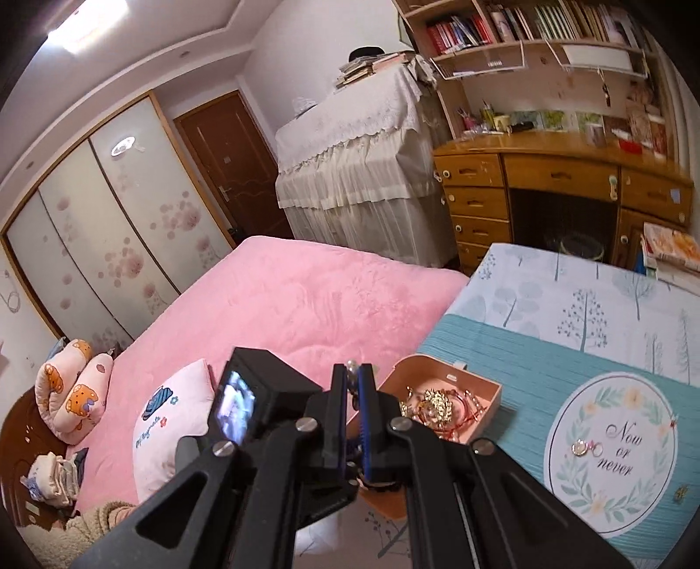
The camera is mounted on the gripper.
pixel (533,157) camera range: 0.73 meters
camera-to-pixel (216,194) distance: 2.70 meters
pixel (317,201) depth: 1.81 meters
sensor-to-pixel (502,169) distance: 0.86 meters
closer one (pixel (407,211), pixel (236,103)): Pixel (407,211)
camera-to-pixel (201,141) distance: 2.37 meters
